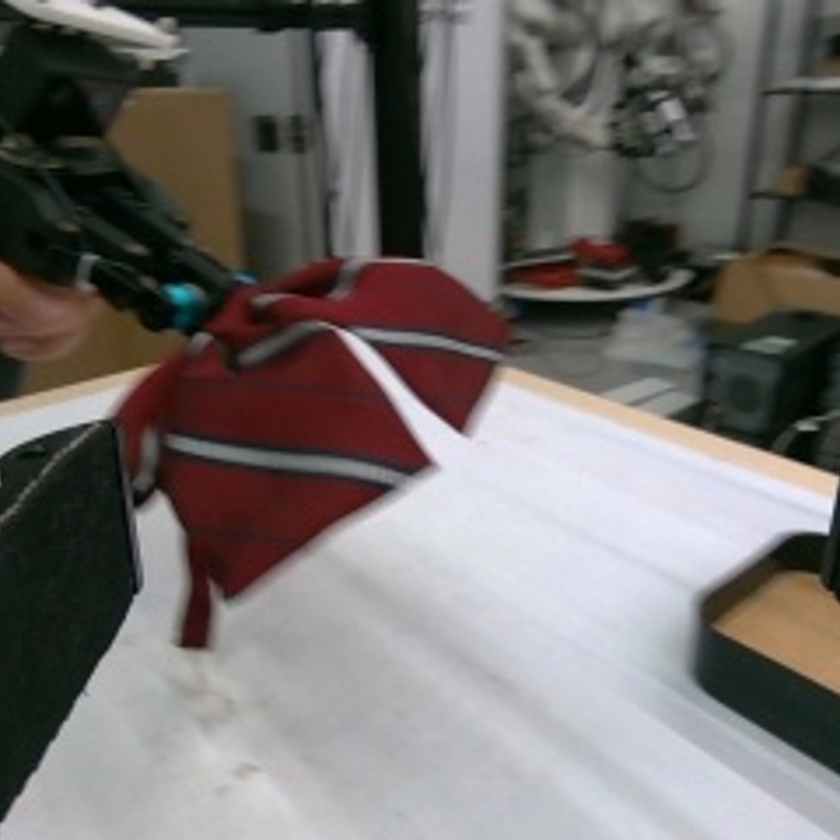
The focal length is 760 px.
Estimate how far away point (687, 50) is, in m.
2.98
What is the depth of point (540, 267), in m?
3.01
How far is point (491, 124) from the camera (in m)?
2.44
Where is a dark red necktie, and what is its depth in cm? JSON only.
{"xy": [271, 446], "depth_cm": 21.6}
